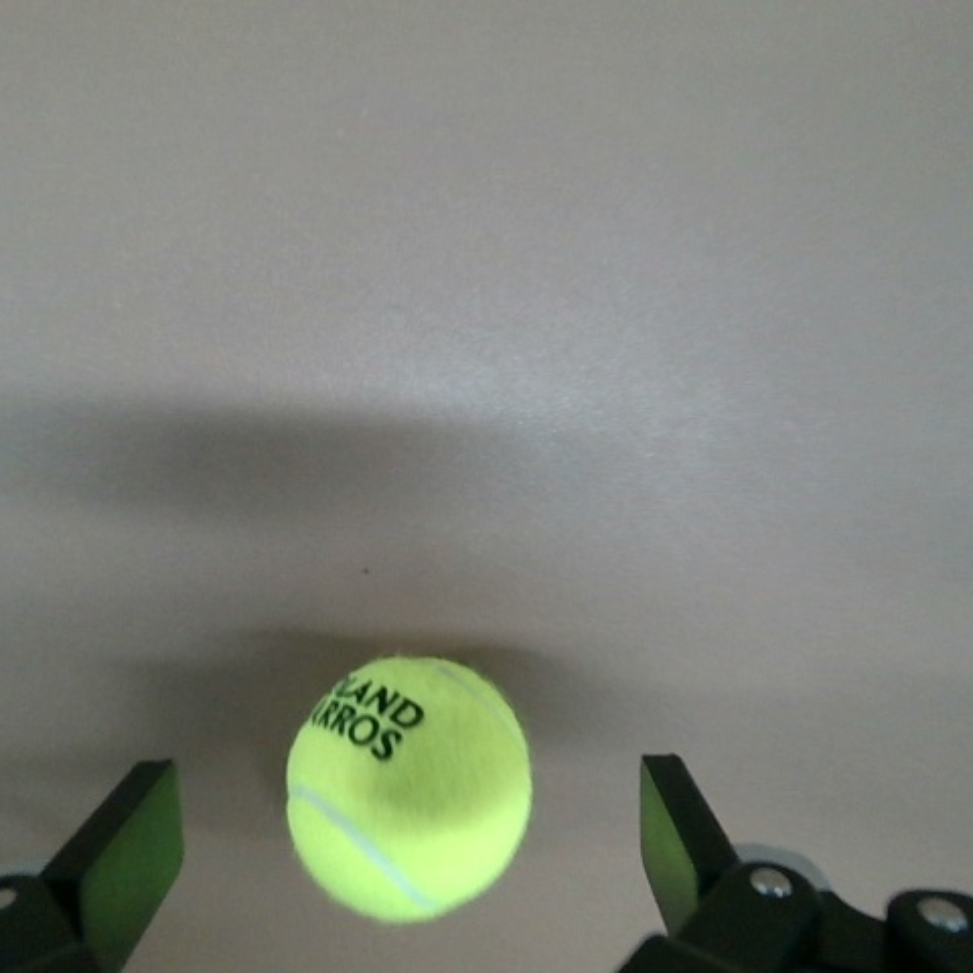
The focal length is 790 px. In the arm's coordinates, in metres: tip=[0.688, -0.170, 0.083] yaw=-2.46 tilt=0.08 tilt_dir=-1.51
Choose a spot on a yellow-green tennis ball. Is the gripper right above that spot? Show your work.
Yellow-green tennis ball: at (410, 759)
Going straight down, the gripper lands at: (412, 725)
Offset right in the image ≈ -0.001 m
Offset up in the image ≈ -0.007 m
Image right, in the arm's axes = (cos(yaw), sin(yaw)) = (cos(-2.46), sin(-2.46)) = (-0.777, -0.630)
Image up, in the arm's axes = (-sin(yaw), cos(yaw)) = (0.630, -0.777)
Move = offset right × image right + offset up × image up = -0.001 × (-0.777, -0.630) + (-0.007) × (0.630, -0.777) = (-0.004, 0.006) m
Goal = tip + move = (0.688, -0.170) + (-0.004, 0.006) = (0.684, -0.164) m
Length of the move = √((-0.004)² + 0.006²) = 0.007 m
Lined up (within 0.02 m)? 0.007 < 0.02, so yes
